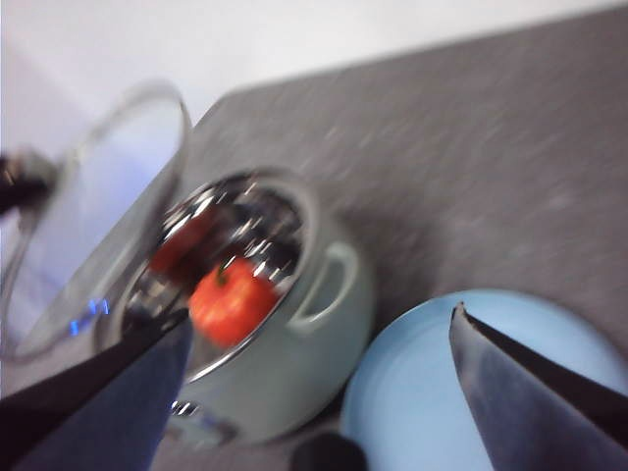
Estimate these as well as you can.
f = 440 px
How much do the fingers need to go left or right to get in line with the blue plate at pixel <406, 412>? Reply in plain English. From here, 6.9 cm to the right.
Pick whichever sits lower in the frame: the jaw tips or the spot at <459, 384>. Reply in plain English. In the frame, the spot at <459, 384> appears lower than the jaw tips.
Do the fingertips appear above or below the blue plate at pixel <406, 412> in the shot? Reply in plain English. In the shot, the fingertips are above the blue plate at pixel <406, 412>.
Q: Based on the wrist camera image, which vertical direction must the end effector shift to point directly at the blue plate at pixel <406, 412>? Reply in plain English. I'd say down.
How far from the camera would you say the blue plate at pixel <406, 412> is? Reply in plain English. Its depth is about 35.8 cm.
